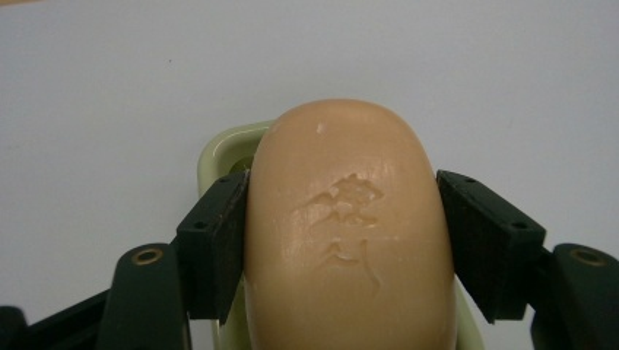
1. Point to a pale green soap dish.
219,149
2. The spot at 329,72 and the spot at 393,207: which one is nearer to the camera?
Pretty sure it's the spot at 393,207.
